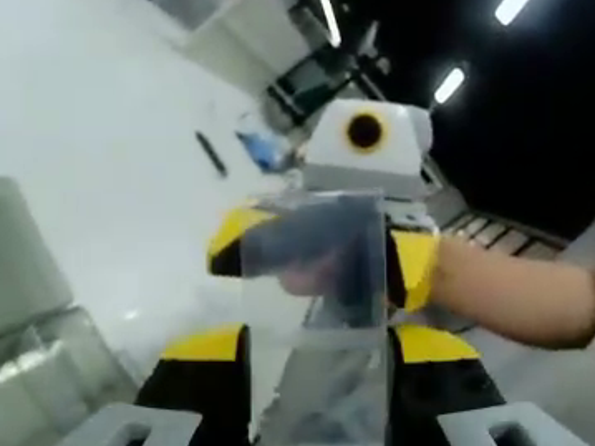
Operator: Find the distance between point 532,5 and the camera. I need it in feet. Tell me briefly.
Robot: Close to 7.0 ft.
Operator: What's the camera's distance to point 579,244 in feet? Tell me briefly.
Robot: Maybe 7.9 ft.
Operator: Where along the depth axis is point 337,27, counting from the camera in feet? Tell me briefly.
Robot: 15.6 ft or so.
Operator: Depth of point 496,77 from the viewer in feet? Answer in a sentence.
Robot: That's 11.1 ft.
Operator: distance from camera to point 90,14 in feet? Answer in a sentence.
Robot: It's 1.8 ft away.
